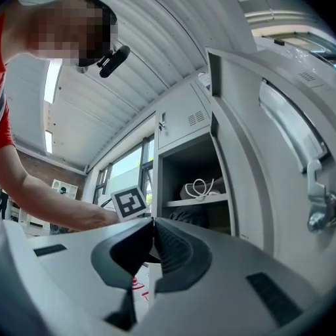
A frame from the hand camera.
Looking through the camera, pixel (101, 181) is about 2.99 meters away.
From the viewpoint of this photo, pixel (117, 107) is 1.61 meters away.
Comparing the umbrella at (188, 216) and pixel (144, 79), the more distant object is pixel (144, 79).
The z-distance from the camera to pixel (170, 120) is 0.50 meters.
The vector from the umbrella at (188, 216) to pixel (136, 132) has a length of 1.96 meters.
The estimated depth of pixel (136, 132) from the camera is 1.87 meters.
